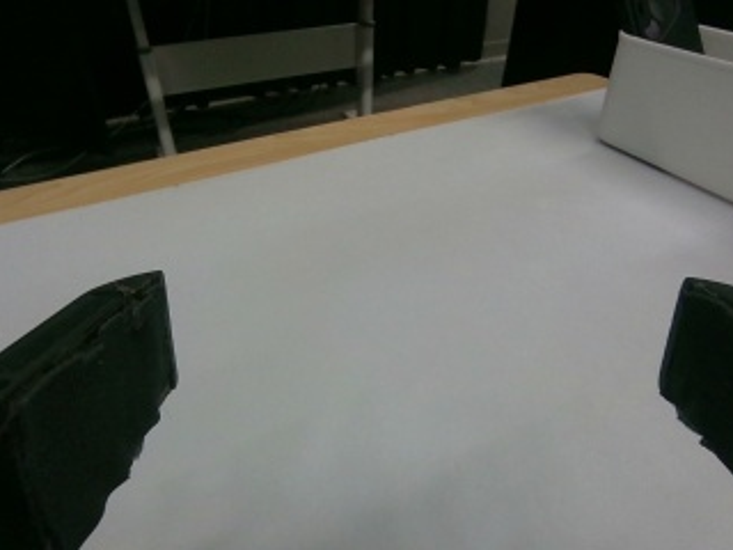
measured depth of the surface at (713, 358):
8.0 centimeters
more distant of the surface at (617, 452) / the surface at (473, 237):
The surface at (473, 237)
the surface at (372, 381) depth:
24.3 centimeters
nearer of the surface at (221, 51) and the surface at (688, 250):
The surface at (688, 250)
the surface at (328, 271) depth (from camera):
30.9 centimeters
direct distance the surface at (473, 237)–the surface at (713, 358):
26.5 centimeters
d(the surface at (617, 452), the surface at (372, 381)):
11.3 centimeters
